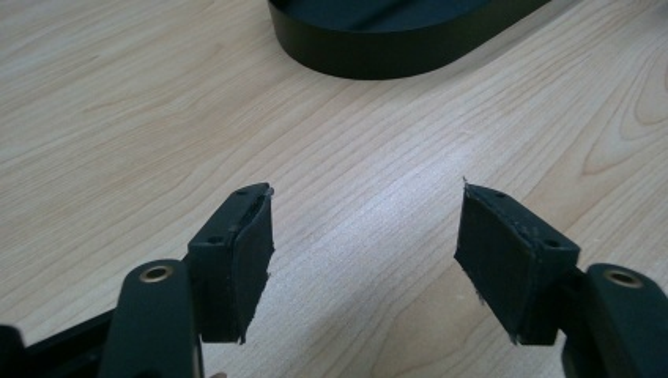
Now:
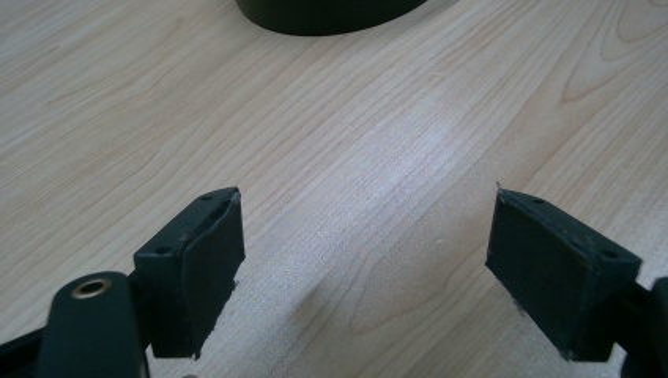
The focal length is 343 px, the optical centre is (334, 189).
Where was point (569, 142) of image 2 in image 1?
[587, 214]
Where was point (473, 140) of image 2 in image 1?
hidden
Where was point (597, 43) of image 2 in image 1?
[617, 121]
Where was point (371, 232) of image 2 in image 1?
[395, 280]
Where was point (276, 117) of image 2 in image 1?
[309, 154]
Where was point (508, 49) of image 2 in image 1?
[533, 116]
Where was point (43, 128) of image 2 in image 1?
[78, 135]
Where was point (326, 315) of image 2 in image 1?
[349, 359]
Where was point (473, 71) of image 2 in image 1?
[500, 133]
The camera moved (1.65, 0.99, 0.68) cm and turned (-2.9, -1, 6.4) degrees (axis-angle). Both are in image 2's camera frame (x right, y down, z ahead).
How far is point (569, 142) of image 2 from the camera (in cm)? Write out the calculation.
Same point in image 1: (587, 214)
Lens distortion: small
Corrected for the turn = (587, 214) rotated by (2.9, 1, -6.4) degrees = (597, 168)
Disparity in x = 597 − 569 = 28 px
Pixels from centre = 597 − 334 = 263 px
Depth = (focal length × move right − pixels from centre × move ahead) ÷ disparity = (343 × 1.65 − 263 × 0.68) ÷ 28 = (565.95 − 178.84) ÷ 28 = 387.11 ÷ 28 = 13.8 cm
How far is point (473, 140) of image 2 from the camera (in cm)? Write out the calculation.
Same point in image 1: hidden, so can't triangulate
Depth by eye ≈ 14.3 cm
